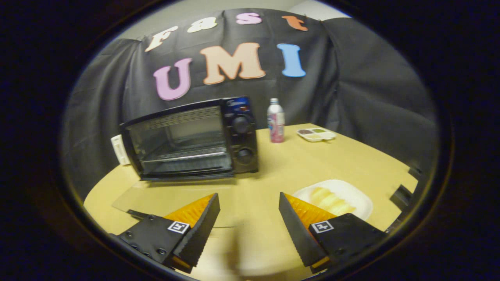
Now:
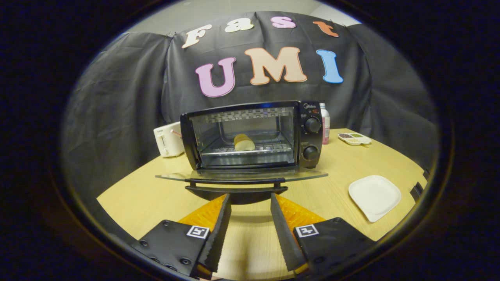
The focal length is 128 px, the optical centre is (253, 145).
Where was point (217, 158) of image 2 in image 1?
[163, 164]
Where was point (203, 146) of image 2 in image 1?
[144, 153]
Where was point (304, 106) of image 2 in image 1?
[229, 103]
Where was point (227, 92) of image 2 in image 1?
[182, 94]
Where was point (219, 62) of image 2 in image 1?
[176, 64]
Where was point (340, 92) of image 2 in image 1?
[301, 86]
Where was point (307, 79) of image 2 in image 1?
[265, 75]
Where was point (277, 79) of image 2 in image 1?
[232, 76]
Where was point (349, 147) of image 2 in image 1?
[307, 144]
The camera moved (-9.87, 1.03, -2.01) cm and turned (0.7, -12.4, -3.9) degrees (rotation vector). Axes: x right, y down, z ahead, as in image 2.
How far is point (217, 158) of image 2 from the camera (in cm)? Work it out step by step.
Match in image 1: (163, 164)
Lens distortion: too large to triangulate
Depth ≈ 37.1 cm
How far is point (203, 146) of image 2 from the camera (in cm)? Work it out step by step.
Match in image 1: (144, 153)
Lens distortion: too large to triangulate
Depth ≈ 34.4 cm
